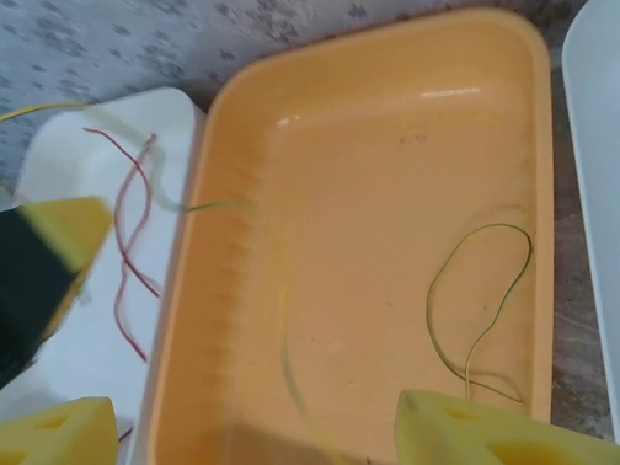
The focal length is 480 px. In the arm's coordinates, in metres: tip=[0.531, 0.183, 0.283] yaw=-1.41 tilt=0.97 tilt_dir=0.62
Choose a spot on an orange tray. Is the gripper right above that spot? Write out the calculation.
Orange tray: pixel (369, 147)
Spot straight below the gripper: (485, 422)
Error right in the picture ≈ -0.046 m
Error up in the picture ≈ 0.208 m
Picture right, in the arm's axes = (cos(yaw), sin(yaw)) = (cos(-1.41), sin(-1.41)) = (0.160, -0.987)
Picture up, in the arm's axes = (-sin(yaw), cos(yaw)) = (0.987, 0.160)
Move = error right × picture right + error up × picture up = -0.046 × (0.160, -0.987) + 0.208 × (0.987, 0.160) = (0.198, 0.079) m
Target = tip + move = (0.531, 0.183) + (0.198, 0.079) = (0.729, 0.262) m
Length of the move = √(0.198² + 0.079²) = 0.213 m
Lined up (within 0.02 m)? 0.213 ≥ 0.02, so no
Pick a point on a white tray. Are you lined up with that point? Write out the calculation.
White tray: pixel (602, 49)
Spot straight below the gripper: (485, 422)
Error right in the picture ≈ 0.106 m
Error up in the picture ≈ 0.193 m
Picture right, in the arm's axes = (cos(yaw), sin(yaw)) = (cos(-1.41), sin(-1.41)) = (0.160, -0.987)
Picture up, in the arm's axes = (-sin(yaw), cos(yaw)) = (0.987, 0.160)
Move = error right × picture right + error up × picture up = 0.106 × (0.160, -0.987) + 0.193 × (0.987, 0.160) = (0.207, -0.074) m
Target = tip + move = (0.531, 0.183) + (0.207, -0.074) = (0.738, 0.109) m
Length of the move = √(0.207² + (-0.074)²) = 0.220 m
Lined up (within 0.02 m)? 0.220 ≥ 0.02, so no
